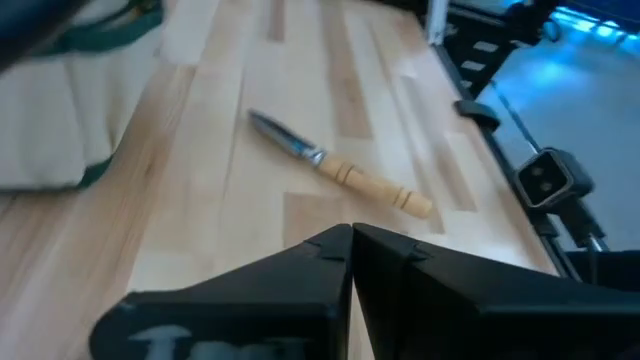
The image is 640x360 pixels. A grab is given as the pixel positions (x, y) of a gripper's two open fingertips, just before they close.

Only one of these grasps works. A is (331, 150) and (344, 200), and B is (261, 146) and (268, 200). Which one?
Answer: A

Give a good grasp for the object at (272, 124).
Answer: [[333, 202], [365, 165]]

